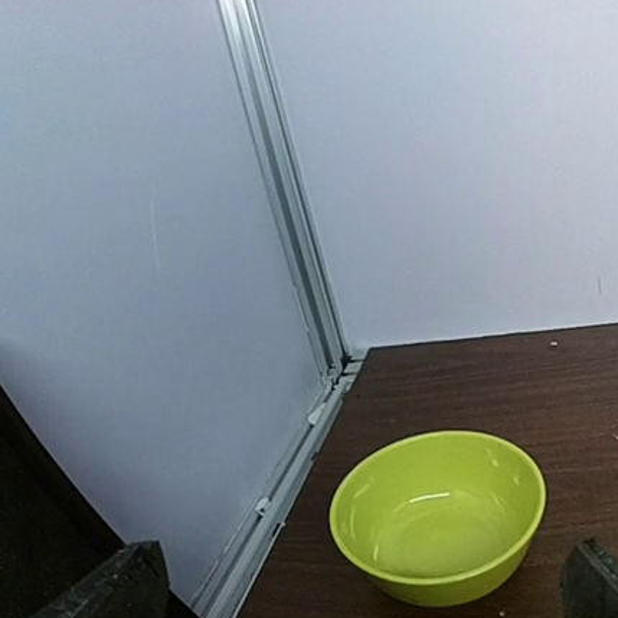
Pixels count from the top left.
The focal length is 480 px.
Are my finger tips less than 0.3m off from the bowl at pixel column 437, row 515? yes
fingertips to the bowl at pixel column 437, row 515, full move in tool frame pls 0.044m right, 0.132m down and 0.141m forward
